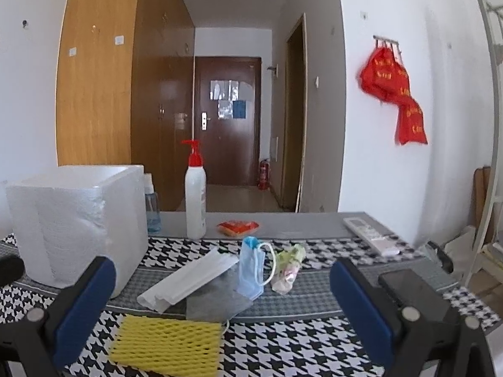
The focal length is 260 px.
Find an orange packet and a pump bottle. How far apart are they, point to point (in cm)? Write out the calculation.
Orange packet: pixel (237, 227), depth ≈ 53.2 cm
Pump bottle: pixel (195, 197), depth ≈ 50.0 cm
Difference across the image ≈ 10.6 cm
Depth difference = 53.2 - 50.0 = 3.2 cm
Total distance = √(difference across the image² + depth difference²) = √(10.6² + 3.2²) = 11.1 cm
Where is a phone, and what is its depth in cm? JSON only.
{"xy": [412, 296], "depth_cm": 27.5}
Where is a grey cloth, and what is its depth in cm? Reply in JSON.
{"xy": [218, 302], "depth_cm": 27.8}
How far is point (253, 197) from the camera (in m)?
3.500
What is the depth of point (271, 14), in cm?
296.7
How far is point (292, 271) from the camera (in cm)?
34.1
